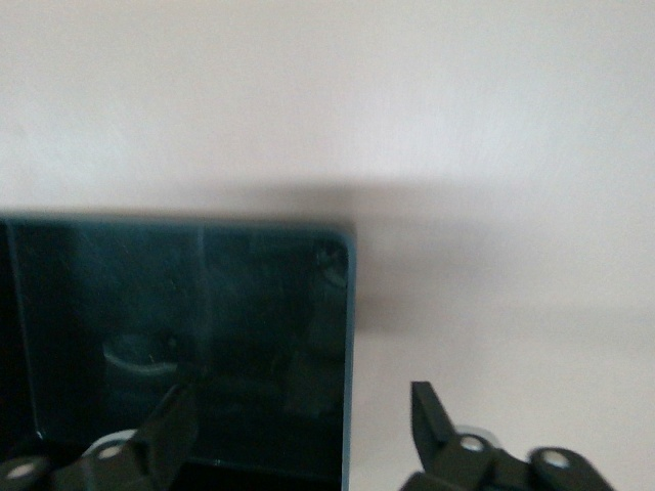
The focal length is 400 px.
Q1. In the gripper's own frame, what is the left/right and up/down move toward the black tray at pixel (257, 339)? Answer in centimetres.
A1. The alignment correction needed for the black tray at pixel (257, 339) in the tool frame is 4.7 centimetres left and 3.4 centimetres down.

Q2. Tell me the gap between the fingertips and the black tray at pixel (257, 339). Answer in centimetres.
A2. The separation between the fingertips and the black tray at pixel (257, 339) measures 16.8 centimetres.

